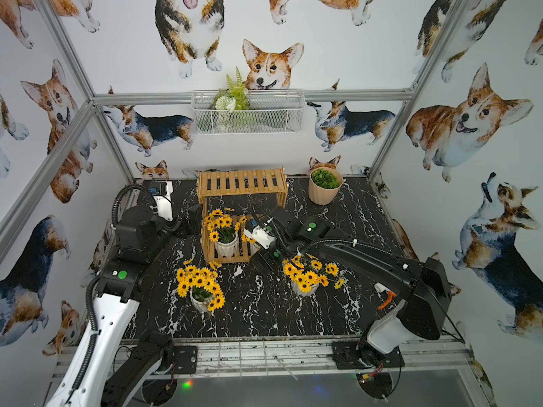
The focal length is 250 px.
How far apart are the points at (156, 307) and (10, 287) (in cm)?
39.8
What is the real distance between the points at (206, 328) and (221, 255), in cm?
24.8
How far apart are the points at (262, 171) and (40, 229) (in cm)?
67.2
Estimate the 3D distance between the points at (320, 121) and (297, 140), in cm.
12.0
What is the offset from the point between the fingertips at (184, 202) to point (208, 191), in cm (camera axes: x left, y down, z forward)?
-4.7, -3.4, 13.8
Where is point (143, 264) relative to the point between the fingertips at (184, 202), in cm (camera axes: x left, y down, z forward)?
4.1, 12.0, -18.1
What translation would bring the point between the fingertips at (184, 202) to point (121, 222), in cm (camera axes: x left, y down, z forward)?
6.9, 3.5, -21.2
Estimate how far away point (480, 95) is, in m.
0.72
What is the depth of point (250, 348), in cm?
78.5
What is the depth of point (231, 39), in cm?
82.2
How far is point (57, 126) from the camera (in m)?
0.77
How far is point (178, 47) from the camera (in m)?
0.83
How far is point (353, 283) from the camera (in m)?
0.91
